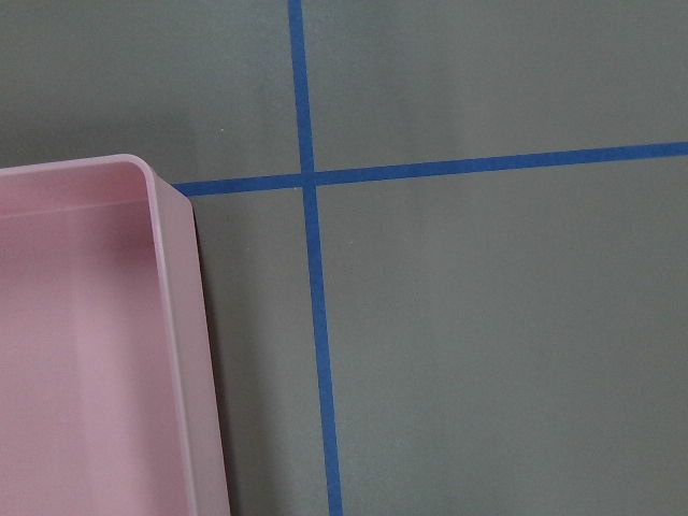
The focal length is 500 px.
Operator: Q: distance between the surface at 55,59 and the surface at 301,338?
Robot: Roughly 27.3 centimetres.
Operator: Q: distance between the surface at 187,104 and the surface at 298,386?
Robot: Roughly 22.4 centimetres.
Operator: Q: distance between the surface at 31,382 and the surface at 230,212?
Robot: Roughly 19.2 centimetres.
Operator: If I'm looking through this camera, how far away is the surface at 301,338?
Robot: Roughly 37.0 centimetres.
